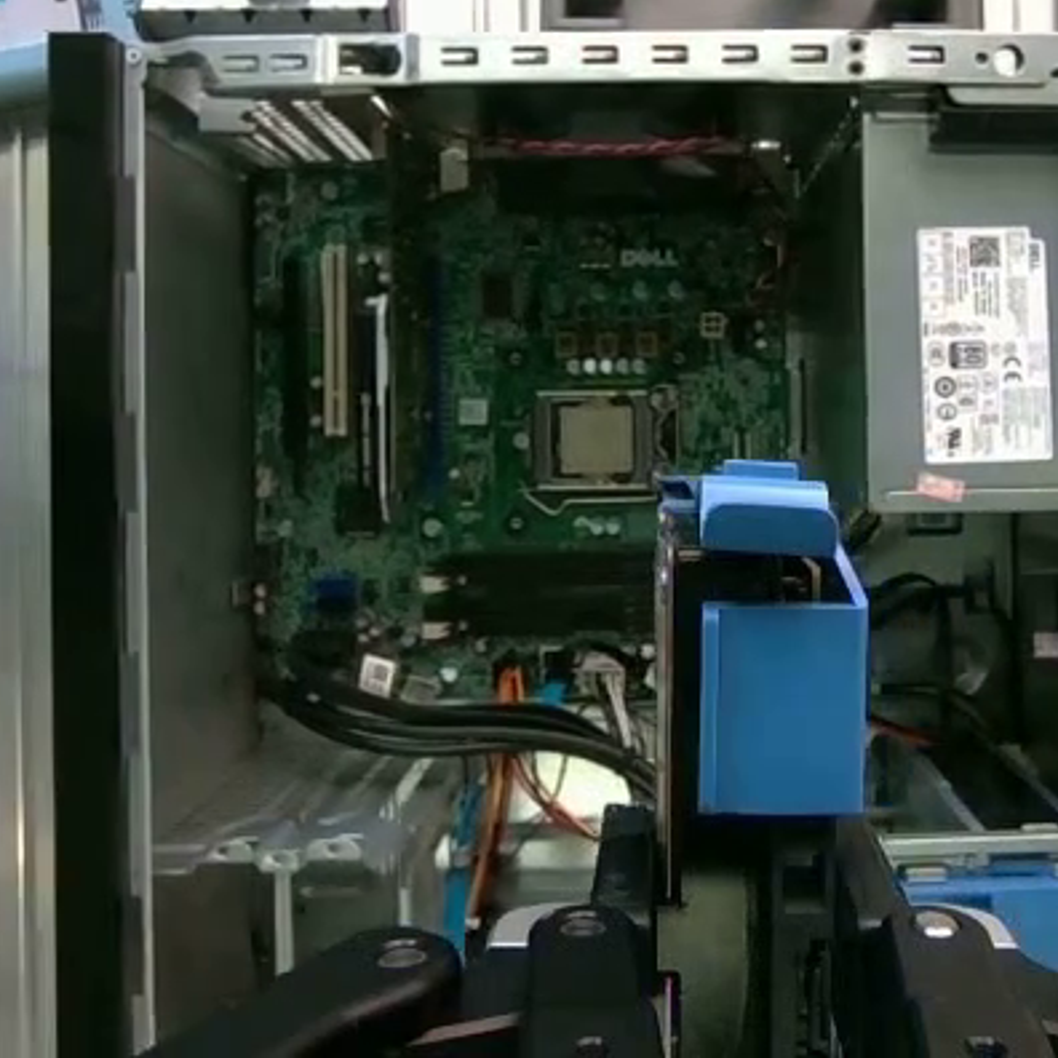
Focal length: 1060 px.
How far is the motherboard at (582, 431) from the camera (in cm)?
48.3
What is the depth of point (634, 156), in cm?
36.1
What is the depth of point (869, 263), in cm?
34.8
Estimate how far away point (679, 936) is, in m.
0.13
